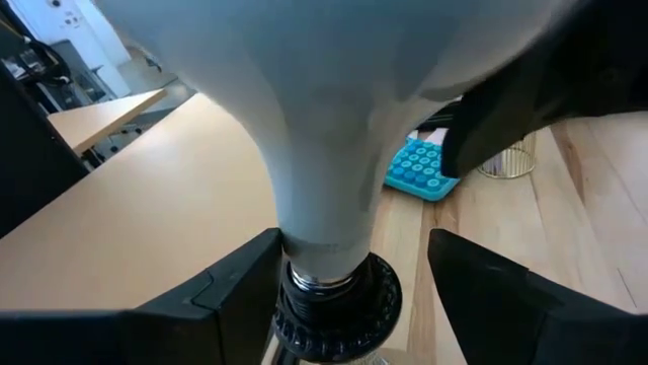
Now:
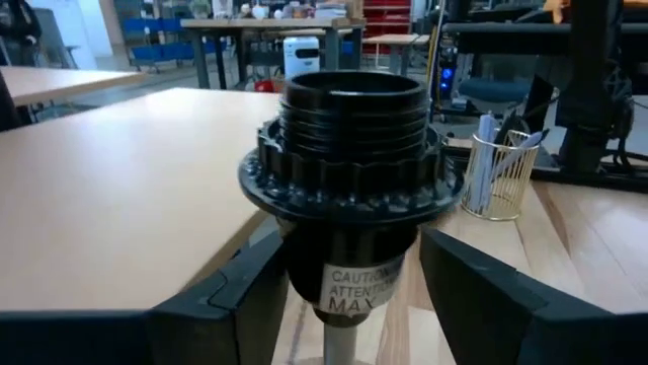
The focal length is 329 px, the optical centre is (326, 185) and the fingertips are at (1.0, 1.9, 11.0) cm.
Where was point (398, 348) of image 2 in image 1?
[425, 323]
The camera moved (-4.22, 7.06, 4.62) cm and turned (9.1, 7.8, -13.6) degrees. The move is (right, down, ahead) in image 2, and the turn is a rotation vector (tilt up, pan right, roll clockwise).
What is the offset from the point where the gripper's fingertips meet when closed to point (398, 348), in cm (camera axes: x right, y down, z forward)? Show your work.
In image 1: (425, 323)
Lens distortion: small
Corrected for the turn = (425, 323) rotated by (-9.1, -7.8, 13.6) degrees = (341, 400)
Disparity in x = 341 - 398 = -57 px
Pixels from centre = 341 - 326 = 15 px
Depth = (focal length * move right - pixels from centre * move ahead) / disparity = (329 * (-4.22) - 15 * 4.62) / (-57) = (-1388.38 - 69.3) / (-57) = -1457.68 / (-57) = 25.6 cm
Right of the camera = (x - centre x) * depth / focal length = (398 - 326) * 25.6 / 329 = 5.6 cm
Down from the camera = (y - centre y) * depth / focal length = (348 - 185) * 25.6 / 329 = 12.7 cm
From the fingertips = (right, down, depth) - fingertips = (5.6, 12.7, 25.6) - (1.0, 1.9, 11.0) = (4.6, 10.8, 14.6) cm
Between the fingers? no
